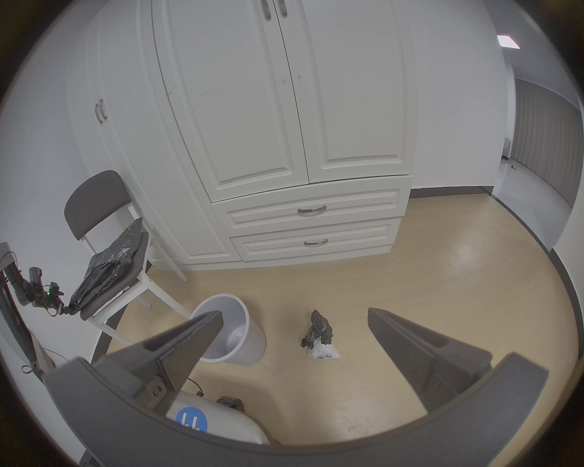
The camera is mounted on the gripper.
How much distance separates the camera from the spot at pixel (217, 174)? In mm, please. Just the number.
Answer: 523
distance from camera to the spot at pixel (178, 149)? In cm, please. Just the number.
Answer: 44.9
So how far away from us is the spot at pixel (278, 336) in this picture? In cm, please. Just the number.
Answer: 57.4
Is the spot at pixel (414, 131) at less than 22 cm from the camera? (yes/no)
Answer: no
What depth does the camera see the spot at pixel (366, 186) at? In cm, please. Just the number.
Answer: 52.0
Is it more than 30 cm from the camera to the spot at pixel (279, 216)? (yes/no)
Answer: yes
